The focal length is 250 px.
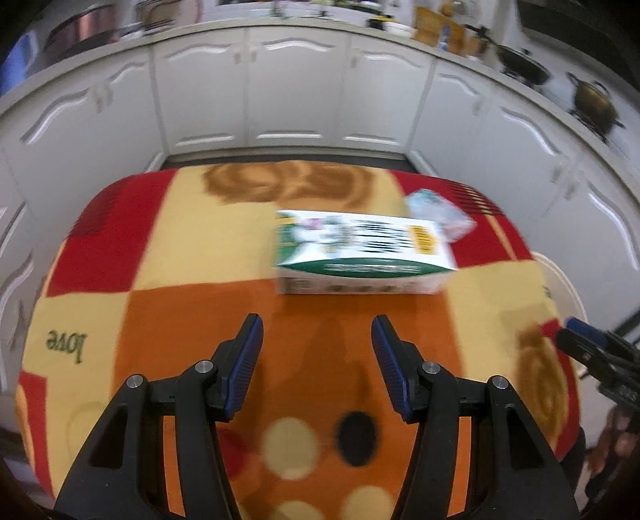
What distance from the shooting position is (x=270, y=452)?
10.4cm

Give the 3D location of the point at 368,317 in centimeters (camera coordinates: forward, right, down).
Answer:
(16.3, 3.5, 3.8)

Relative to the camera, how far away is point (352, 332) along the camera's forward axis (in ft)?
0.508

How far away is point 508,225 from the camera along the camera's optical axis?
0.261 m

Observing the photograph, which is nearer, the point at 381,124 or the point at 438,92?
the point at 438,92

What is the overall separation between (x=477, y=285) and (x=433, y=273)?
0.084 m

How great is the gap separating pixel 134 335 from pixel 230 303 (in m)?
0.077

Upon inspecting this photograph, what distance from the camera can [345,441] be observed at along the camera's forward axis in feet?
0.366

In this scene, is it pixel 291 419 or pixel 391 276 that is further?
pixel 391 276

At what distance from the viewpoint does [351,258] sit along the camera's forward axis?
0.468 ft

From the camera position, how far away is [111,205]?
203mm

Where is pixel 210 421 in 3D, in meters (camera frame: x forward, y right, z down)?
(0.056, -0.031, 0.047)

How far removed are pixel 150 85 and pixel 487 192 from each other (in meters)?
1.514

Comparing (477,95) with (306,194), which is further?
(477,95)

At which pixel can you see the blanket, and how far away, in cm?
(192,256), 17.8 cm

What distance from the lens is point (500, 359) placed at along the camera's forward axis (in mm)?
147

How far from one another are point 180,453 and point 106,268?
196mm

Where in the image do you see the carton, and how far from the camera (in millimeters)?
[360, 256], 144 millimeters

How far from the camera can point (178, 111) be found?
2.929ft
